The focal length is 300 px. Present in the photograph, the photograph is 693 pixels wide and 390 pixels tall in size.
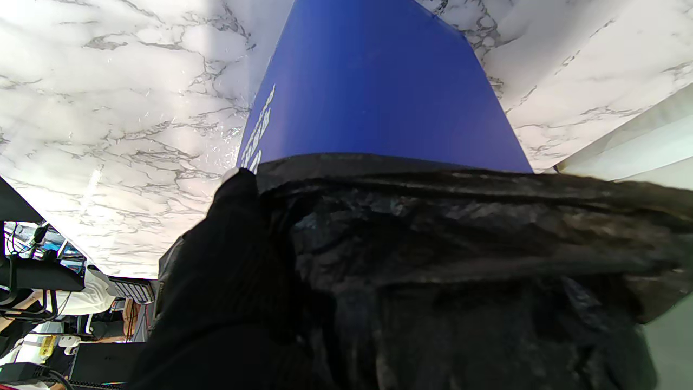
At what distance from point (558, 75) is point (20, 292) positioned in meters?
2.488

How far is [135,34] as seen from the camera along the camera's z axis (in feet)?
0.765

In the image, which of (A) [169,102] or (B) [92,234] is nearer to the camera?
(A) [169,102]

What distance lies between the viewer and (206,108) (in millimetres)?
303

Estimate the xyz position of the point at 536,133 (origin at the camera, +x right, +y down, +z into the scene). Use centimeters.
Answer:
(23.0, -8.6, 34.5)

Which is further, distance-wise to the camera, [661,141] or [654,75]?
[661,141]

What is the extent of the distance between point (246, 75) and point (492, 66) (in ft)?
0.730

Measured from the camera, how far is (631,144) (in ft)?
1.424

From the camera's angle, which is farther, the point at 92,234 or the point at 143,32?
the point at 92,234

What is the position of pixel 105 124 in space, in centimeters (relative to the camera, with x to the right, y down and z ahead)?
(-25.5, -8.9, 31.8)

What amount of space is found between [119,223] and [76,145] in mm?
239

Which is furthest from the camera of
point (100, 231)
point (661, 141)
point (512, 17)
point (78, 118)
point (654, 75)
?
point (100, 231)

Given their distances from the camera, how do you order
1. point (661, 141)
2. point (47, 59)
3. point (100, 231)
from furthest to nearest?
point (100, 231) → point (661, 141) → point (47, 59)

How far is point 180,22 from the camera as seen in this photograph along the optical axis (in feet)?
0.742

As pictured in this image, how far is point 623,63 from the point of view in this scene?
0.263 meters

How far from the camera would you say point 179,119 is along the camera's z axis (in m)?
0.316

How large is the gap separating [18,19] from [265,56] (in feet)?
0.607

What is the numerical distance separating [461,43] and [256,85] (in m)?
0.183

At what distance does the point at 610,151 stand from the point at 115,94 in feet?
2.169

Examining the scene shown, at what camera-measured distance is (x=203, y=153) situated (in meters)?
0.367

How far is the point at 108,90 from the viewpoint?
280mm

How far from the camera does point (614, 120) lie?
32.6cm

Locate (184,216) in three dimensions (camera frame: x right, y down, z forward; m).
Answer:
(-0.274, 0.017, 0.519)
